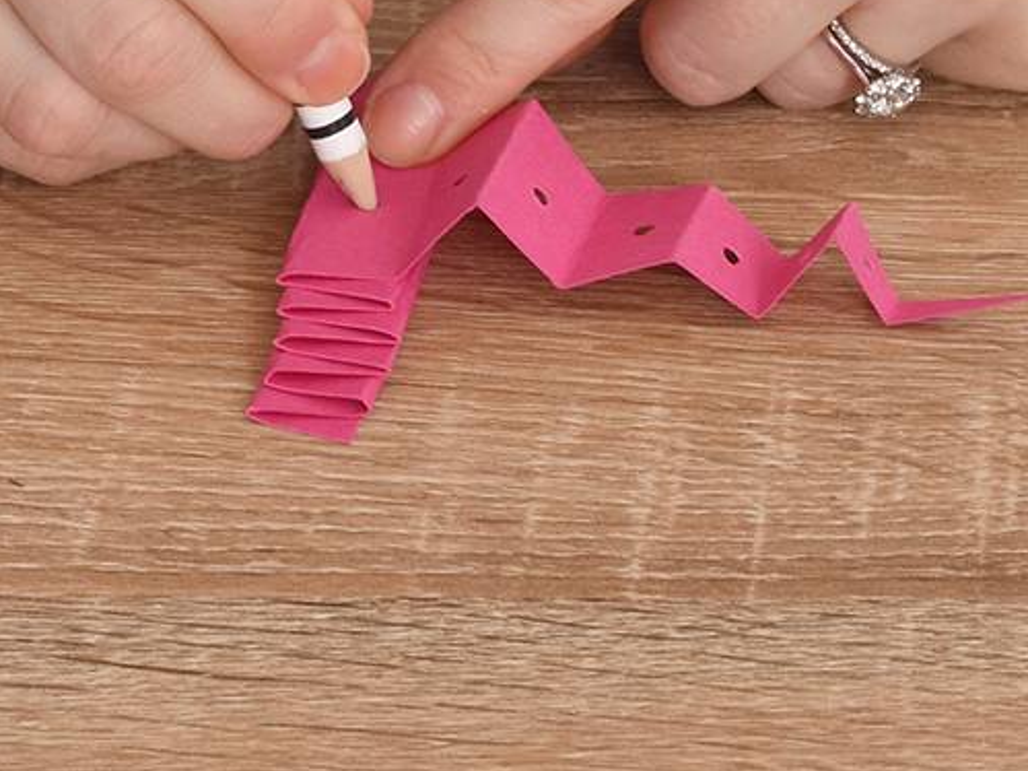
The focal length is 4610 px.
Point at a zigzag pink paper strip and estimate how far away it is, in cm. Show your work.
Location: (559, 244)
Edge pixels: (279, 297), (1020, 297)
Apparent size = 1020 − 279 = 741 px
True size ≈ 10.3 cm
Distance from the camera = focal length × true size / apparent size = 4610 × 10.3 / 741 = 64.1 cm
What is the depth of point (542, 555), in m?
0.596
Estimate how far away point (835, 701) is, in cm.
57.4
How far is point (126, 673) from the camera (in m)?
0.578
